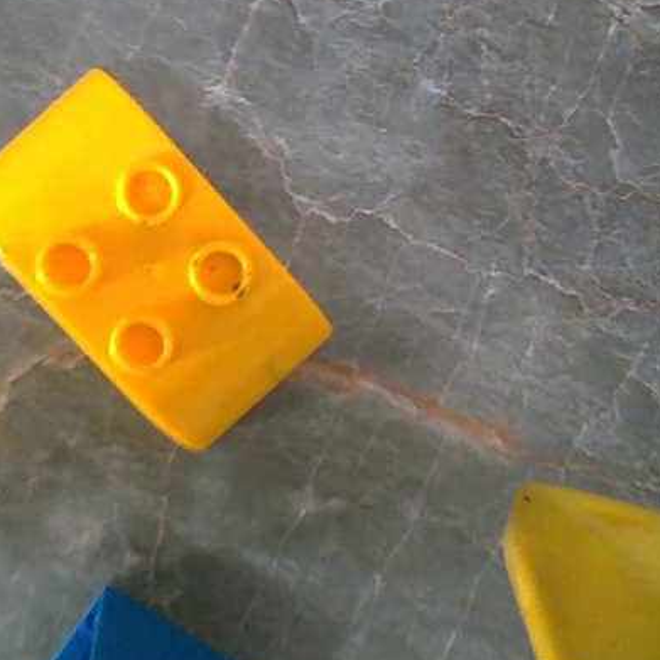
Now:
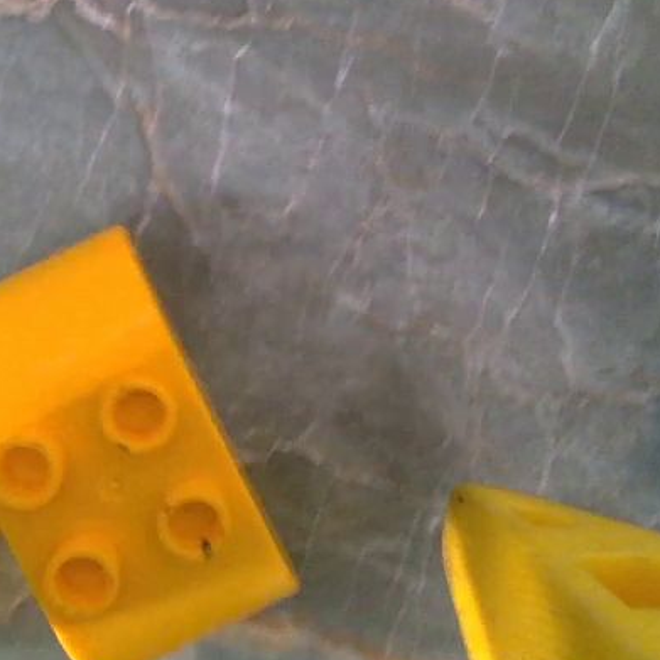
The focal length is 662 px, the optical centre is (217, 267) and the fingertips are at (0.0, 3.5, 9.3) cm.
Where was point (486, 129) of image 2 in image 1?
out of view
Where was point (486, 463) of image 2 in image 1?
[539, 242]
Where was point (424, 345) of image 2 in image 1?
[492, 131]
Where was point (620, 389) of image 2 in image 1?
out of view
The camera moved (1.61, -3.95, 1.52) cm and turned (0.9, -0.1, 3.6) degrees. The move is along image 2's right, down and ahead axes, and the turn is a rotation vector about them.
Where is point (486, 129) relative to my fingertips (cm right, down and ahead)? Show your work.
In image 1: out of view, so can't triangulate
Estimated depth ≈ 10.8 cm
Right of the camera = (x - centre x) * depth / focal length = (486 - 217) * 10.8 / 662 = 4.4 cm
Down from the camera = (y - centre y) * depth / focal length = (129 - 267) * 10.8 / 662 = -2.3 cm
From the fingertips = (right, down, depth) - fingertips = (4.4, -2.3, 10.8) - (0.0, 3.5, 9.3) = (4.4, -5.8, 1.5) cm
Between the fingers? no
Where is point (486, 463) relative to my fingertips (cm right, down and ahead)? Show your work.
In image 1: (539, 242)
Lens distortion: small
Corrected for the turn = (539, 242) rotated by (-0.9, 0.1, -3.6) degrees = (538, 232)
Shift in y = 232 - 463 = -231 px
Pixels from centre = 232 - 267 = -35 px
Depth = (focal length * move down - pixels from centre * move ahead) / shift = (662 * (-3.95) - (-35) * 1.52) / (-231) = (-2614.9 - (-53.2)) / (-231) = -2561.7 / (-231) = 11.1 cm
Right of the camera = (x - centre x) * depth / focal length = (486 - 217) * 11.1 / 662 = 4.5 cm
Down from the camera = (y - centre y) * depth / focal length = (463 - 267) * 11.1 / 662 = 3.3 cm
From the fingertips = (right, down, depth) - fingertips = (4.5, 3.3, 11.1) - (0.0, 3.5, 9.3) = (4.5, -0.2, 1.8) cm
Between the fingers? no
